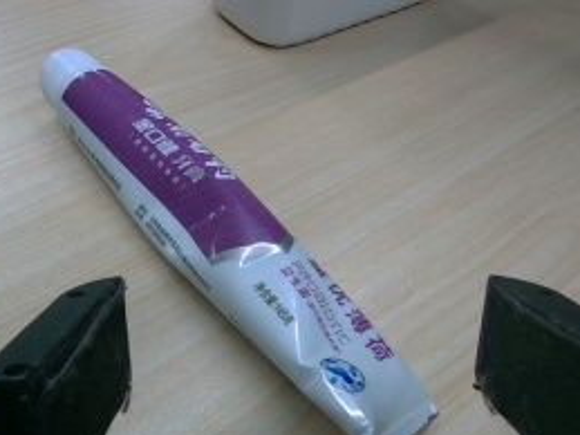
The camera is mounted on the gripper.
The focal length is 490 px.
### Estimate the camera's range to the toothpaste tube. Answer in centimetres. Roughly is fine.
16 cm

### Would the toothpaste tube go between two walls 2 cm apart?
no

